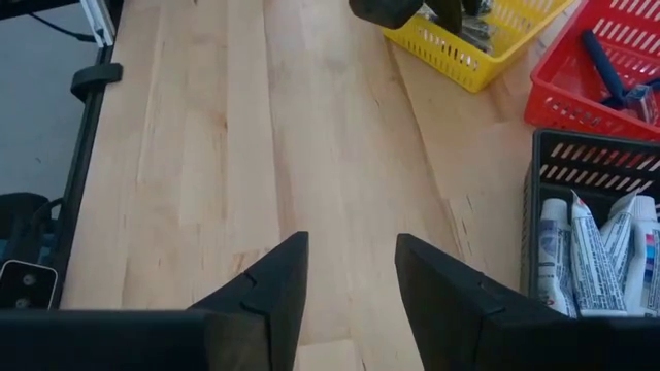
1. Camera-wise, the point at (335,214) or the point at (305,96), which is closer?
the point at (335,214)
2. Estimate the distance from the camera to the point at (562,154).
239 mm
3. Could you work out the distance between the point at (103,86) and the point at (562,154)?
471 mm
4. Need depth of the point at (100,128) from the camera.
364 mm
